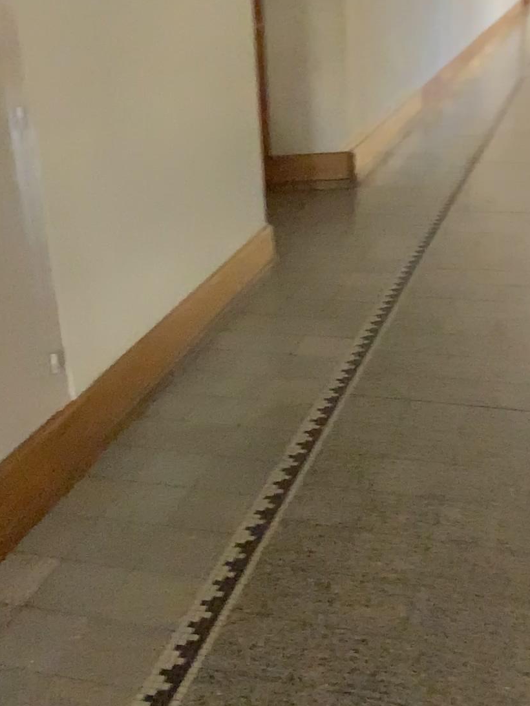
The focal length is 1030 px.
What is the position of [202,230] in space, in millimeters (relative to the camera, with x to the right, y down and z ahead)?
(-238, -468, 3918)

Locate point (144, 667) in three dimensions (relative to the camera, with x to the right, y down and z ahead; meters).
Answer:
(-0.26, 0.68, 2.26)

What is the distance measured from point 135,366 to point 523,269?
1988 millimetres

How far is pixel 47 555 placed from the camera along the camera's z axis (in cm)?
269

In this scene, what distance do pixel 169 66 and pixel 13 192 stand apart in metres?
1.09

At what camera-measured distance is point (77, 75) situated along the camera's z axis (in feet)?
9.53

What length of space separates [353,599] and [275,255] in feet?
8.72

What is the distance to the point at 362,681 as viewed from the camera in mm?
2204

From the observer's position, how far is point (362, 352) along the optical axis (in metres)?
3.81

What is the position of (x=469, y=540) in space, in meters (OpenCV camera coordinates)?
(0.52, 0.48, 2.66)

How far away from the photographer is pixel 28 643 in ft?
7.76

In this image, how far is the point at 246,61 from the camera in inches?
166

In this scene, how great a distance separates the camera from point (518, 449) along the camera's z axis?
10.1 feet

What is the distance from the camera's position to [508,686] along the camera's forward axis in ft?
7.11

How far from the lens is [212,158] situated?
3953 mm
